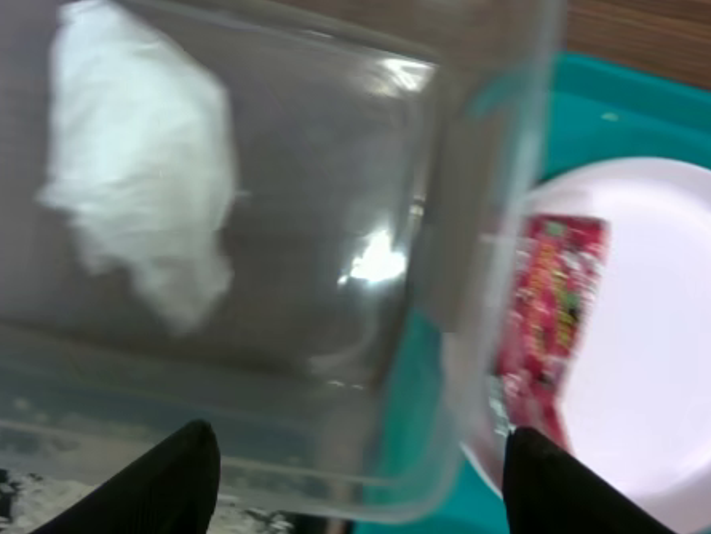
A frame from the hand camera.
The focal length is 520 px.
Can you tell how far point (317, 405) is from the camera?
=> 0.25m
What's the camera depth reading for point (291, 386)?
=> 0.25m
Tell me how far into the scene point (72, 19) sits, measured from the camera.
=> 0.22m
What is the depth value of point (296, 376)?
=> 0.25m
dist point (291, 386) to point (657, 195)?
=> 0.20m
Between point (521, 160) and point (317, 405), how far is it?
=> 0.16m
